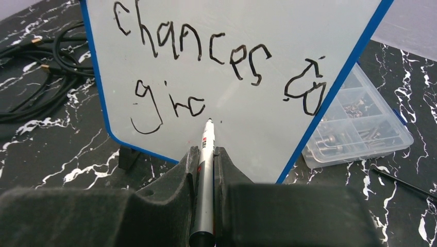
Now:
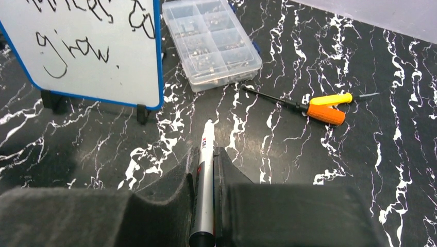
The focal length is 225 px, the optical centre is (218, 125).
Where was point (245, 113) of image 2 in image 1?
[382, 209]
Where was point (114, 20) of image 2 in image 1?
[261, 83]
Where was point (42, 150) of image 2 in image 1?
hidden
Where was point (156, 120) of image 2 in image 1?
hidden
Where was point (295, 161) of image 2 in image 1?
out of view
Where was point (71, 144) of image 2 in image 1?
hidden
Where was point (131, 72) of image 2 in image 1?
[251, 147]
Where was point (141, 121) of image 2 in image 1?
hidden
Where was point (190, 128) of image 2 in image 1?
hidden
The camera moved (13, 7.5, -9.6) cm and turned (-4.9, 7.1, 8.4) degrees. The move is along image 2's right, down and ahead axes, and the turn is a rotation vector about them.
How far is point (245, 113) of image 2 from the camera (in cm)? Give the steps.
In image 1: (382, 209)
Lens distortion: small
Without the rotation = (382, 209) rotated by (4.9, -7.1, -8.4) degrees = (348, 162)
Parallax in x = 348 - 245 = 103 px
Pixels from centre = 348 - 218 = 130 px
Depth = (focal length * move right - pixels from centre * move ahead) / parallax = (225 * 13 - 130 * (-9.6)) / 103 = (2925 - (-1248)) / 103 = 4173 / 103 = 40.5 cm
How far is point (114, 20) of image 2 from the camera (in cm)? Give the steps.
In image 1: (261, 83)
Lens distortion: small
Without the rotation = (261, 83) rotated by (4.9, -7.1, -8.4) degrees = (225, 60)
Parallax in x = 225 - 114 = 111 px
Pixels from centre = 225 - 218 = 7 px
Depth = (focal length * move right - pixels from centre * move ahead) / parallax = (225 * 13 - 7 * (-9.6)) / 111 = (2925 - (-67.2)) / 111 = 2992.2 / 111 = 27.0 cm
